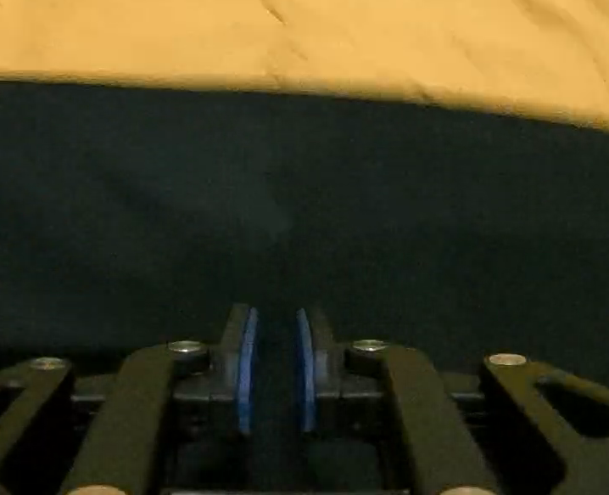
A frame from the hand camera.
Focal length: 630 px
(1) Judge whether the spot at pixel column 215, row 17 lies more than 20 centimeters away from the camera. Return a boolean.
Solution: true
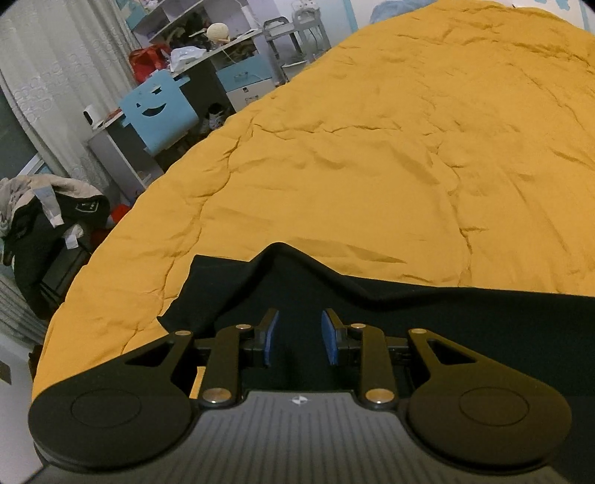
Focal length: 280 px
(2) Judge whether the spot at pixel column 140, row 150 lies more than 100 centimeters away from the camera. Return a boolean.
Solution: true
